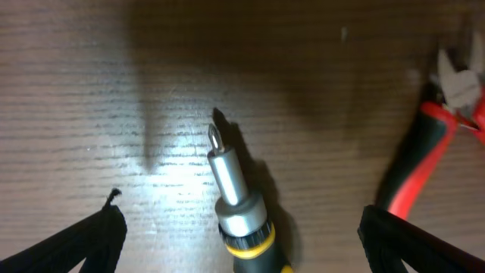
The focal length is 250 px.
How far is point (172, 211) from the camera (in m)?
0.13
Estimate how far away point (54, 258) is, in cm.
6.1
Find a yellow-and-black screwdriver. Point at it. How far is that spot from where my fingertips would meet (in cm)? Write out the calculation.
Where the fingertips would meet: pixel (239, 225), depth ≈ 9.5 cm
Yellow-and-black screwdriver: pixel (246, 227), depth ≈ 10.3 cm
Ahead = object depth - fingertip depth = 10.3 - 9.5 = 0.8 cm
Right of the fingertips ≈ 0.3 cm
Down from the fingertips ≈ 0.4 cm
Total distance = √(ahead² + right² + down²) = √(0.8² + 0.3² + 0.4²) = 0.9 cm
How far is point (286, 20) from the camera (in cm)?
9.0
